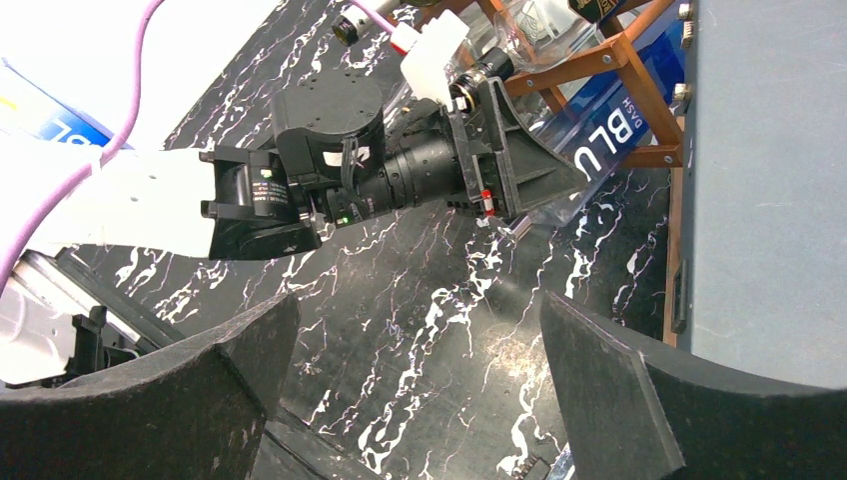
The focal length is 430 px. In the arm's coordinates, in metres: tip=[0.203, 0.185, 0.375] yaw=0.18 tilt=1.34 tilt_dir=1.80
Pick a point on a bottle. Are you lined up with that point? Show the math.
Bottle: pixel (542, 30)
Spot straight below the gripper: (493, 407)
Error right in the image: about 0.082 m
Error up in the image: about 0.276 m
Image right, in the arm's axes = (cos(yaw), sin(yaw)) = (cos(0.18), sin(0.18)) = (0.984, 0.179)
Image up, in the arm's axes = (-sin(yaw), cos(yaw)) = (-0.179, 0.984)
Move = error right * image right + error up * image up = 0.082 * (0.984, 0.179) + 0.276 * (-0.179, 0.984) = (0.031, 0.286) m
Goal = tip + move = (0.203, 0.185) + (0.031, 0.286) = (0.234, 0.471) m
Distance to move = sqrt(0.031^2 + 0.286^2) = 0.288 m
Lined up (within 0.02 m)? 0.288 >= 0.02, so no
